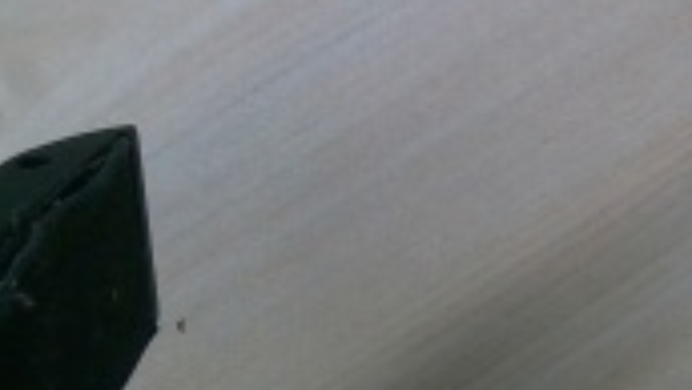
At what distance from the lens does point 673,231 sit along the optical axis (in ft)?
0.478

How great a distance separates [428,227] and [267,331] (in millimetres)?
32

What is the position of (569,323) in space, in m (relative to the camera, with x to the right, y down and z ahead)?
(0.038, 0.022, 0.146)

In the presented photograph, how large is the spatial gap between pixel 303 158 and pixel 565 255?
4.9 centimetres

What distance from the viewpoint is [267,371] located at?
152mm

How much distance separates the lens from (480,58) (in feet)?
0.513

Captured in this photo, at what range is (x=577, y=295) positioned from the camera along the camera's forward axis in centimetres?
14.6

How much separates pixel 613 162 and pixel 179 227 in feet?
0.251

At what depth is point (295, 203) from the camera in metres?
0.156

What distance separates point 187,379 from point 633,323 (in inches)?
2.95

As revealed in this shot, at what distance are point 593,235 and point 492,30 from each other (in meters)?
0.042

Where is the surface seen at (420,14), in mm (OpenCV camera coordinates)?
(14, -33, 160)

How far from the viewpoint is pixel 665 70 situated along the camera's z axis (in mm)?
151

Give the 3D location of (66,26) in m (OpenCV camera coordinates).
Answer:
(-0.051, -0.032, 0.169)

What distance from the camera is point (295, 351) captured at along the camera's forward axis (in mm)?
152

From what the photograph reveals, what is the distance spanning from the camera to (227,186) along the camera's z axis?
0.521ft

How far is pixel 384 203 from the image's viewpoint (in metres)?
0.154

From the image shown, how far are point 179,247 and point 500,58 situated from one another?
65mm
